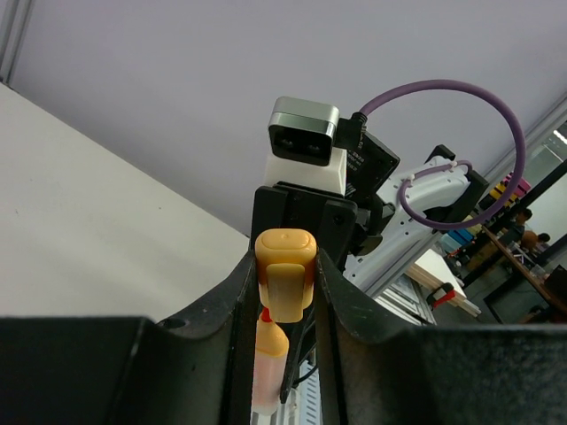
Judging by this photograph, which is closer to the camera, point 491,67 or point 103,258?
point 103,258

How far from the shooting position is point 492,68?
70.2 centimetres

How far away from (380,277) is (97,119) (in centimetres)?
80.3

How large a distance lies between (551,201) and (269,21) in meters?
4.930

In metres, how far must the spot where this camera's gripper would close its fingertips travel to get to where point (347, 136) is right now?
0.109

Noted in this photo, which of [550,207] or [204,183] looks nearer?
[204,183]

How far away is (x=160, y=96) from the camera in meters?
0.766

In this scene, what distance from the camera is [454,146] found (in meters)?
0.777

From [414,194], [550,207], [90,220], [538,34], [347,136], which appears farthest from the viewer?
[550,207]

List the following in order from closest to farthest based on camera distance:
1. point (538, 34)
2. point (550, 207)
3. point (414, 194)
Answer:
1. point (414, 194)
2. point (538, 34)
3. point (550, 207)

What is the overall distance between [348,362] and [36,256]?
0.547 m

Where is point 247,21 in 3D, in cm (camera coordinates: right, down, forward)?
(-8.2, -38.6, 69.1)

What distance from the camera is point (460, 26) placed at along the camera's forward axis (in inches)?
26.52

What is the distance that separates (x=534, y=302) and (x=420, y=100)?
4008mm

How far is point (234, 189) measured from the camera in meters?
0.855

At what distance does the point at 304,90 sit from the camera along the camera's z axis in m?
0.744

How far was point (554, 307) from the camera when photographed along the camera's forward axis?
9.699 ft

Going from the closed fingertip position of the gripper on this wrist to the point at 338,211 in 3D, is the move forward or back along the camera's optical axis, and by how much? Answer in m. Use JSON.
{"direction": "forward", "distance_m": 0.076}

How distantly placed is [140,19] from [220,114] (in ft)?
0.791

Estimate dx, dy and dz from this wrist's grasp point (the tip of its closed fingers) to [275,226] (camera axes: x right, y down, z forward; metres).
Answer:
(-0.007, -0.010, 0.085)

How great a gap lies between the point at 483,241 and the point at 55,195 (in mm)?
4501

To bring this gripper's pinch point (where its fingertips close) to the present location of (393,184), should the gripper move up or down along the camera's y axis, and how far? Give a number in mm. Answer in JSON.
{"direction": "up", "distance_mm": 56}

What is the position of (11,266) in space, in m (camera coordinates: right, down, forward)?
(-0.356, 0.067, 0.441)

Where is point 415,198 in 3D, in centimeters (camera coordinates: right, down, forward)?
(16.1, -1.9, 44.1)

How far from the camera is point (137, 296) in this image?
1.713 feet

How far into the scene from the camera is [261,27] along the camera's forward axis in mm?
695

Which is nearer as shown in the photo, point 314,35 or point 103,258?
point 103,258
